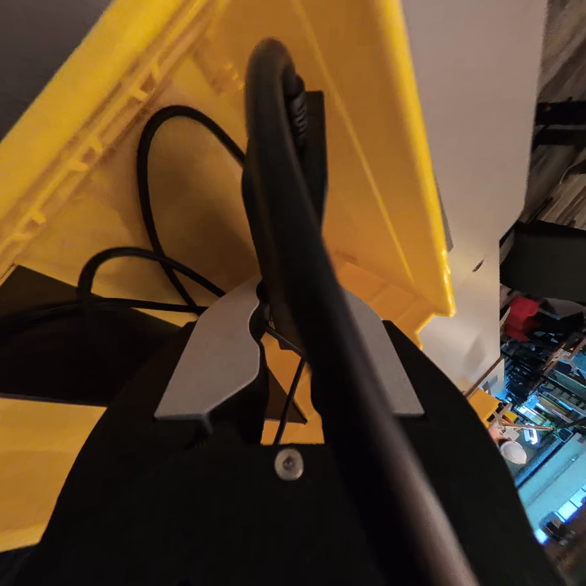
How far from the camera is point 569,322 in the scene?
348.0 centimetres

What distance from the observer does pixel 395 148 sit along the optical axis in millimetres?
96

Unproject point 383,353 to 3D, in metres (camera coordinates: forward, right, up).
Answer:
(0.081, 0.030, -0.020)

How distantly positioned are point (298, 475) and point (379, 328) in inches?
2.28

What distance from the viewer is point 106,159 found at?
0.118m

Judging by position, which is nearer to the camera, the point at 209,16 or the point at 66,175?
the point at 66,175

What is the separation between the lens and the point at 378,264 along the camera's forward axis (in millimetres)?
195

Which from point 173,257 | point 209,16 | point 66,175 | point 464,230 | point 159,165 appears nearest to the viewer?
point 66,175

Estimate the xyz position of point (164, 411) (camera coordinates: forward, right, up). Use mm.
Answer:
(64, -33, -31)

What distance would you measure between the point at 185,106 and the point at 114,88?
0.090m

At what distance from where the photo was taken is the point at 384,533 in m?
0.041

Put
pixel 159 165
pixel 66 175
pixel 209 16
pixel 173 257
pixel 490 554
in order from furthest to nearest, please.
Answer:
pixel 173 257 → pixel 159 165 → pixel 209 16 → pixel 66 175 → pixel 490 554

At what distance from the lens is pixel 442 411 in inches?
2.52

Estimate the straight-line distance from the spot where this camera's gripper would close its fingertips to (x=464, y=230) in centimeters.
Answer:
32.7

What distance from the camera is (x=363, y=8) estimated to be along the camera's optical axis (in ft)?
0.209

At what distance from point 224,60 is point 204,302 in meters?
0.140

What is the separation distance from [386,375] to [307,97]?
8.5 centimetres

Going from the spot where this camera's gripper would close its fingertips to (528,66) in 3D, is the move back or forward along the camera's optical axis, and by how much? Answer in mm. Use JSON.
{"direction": "forward", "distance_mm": 101}

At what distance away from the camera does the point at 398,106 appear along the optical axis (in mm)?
81

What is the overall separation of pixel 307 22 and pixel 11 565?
1.291 ft

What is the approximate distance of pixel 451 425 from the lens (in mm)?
61

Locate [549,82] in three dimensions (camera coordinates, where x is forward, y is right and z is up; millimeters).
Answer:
(1476, 1539, 1262)

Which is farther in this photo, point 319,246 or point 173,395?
point 173,395

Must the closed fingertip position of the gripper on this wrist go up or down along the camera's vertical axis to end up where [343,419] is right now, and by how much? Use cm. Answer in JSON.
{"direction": "down", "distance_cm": 2.9}

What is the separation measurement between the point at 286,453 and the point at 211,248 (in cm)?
14.2

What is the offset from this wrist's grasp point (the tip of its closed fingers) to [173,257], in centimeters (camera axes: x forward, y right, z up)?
(1.1, -7.5, 1.6)

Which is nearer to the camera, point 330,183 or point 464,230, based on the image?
point 330,183
